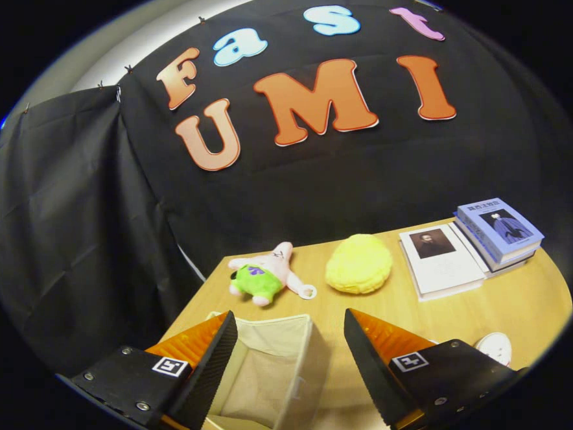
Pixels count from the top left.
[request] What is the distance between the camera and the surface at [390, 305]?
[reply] ~37.4 cm
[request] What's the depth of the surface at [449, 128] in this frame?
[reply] ~49.1 cm
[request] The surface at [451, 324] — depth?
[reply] ~25.5 cm
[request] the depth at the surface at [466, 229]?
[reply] ~41.8 cm
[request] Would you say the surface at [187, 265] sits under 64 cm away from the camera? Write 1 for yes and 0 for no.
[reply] 0
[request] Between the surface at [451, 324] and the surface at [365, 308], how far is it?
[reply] ~19.9 cm
